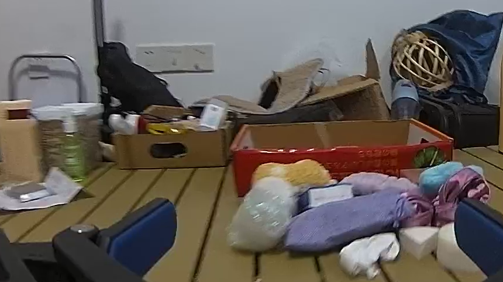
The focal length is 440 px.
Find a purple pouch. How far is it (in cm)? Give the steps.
Location: (330, 225)
Edges: (285, 239), (410, 201)
Span in the image = sqrt((410 - 285)**2 + (239 - 201)**2) = 131 px
Real span ~ 13.9 cm
Depth = focal length * real span / span in the image = 440 * 13.9 / 131 = 46.7 cm
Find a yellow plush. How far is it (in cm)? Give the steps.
Location: (307, 173)
Edges: (254, 173), (328, 173)
Span in the image = 328 - 254 = 74 px
Real span ~ 10.0 cm
Depth = focal length * real span / span in the image = 440 * 10.0 / 74 = 59.5 cm
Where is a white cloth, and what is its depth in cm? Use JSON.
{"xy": [359, 257], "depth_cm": 39.4}
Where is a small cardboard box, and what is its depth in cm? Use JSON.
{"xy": [346, 149], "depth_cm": 62.6}
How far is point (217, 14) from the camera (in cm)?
138.0
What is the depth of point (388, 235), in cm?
42.5
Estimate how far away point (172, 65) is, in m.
1.38
